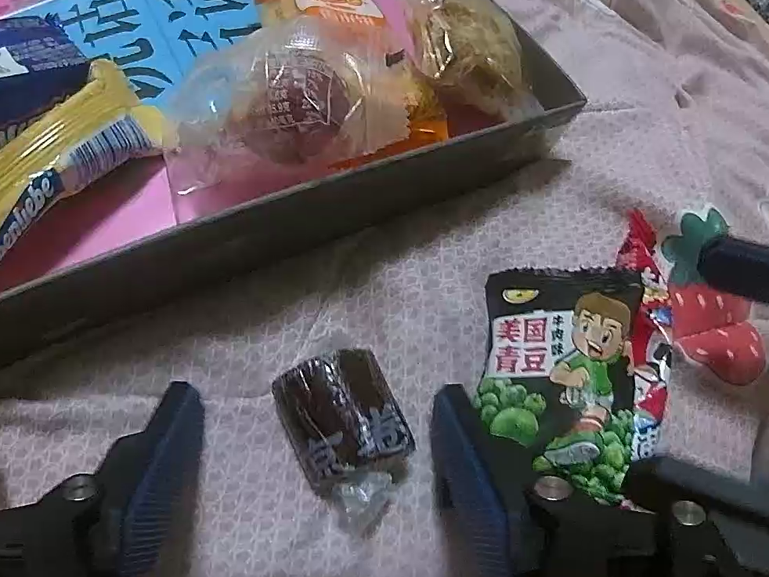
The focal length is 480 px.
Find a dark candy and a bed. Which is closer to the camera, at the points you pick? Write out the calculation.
Dark candy: at (344, 425), depth ≈ 10.6 cm
Bed: at (606, 45), depth ≈ 23.4 cm
Comparison: 10.6 < 23.4
Closer to the camera: dark candy
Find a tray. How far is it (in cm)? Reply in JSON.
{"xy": [175, 272], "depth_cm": 11.6}
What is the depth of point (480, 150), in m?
0.14
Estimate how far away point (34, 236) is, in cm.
12.2
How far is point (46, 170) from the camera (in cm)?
11.2
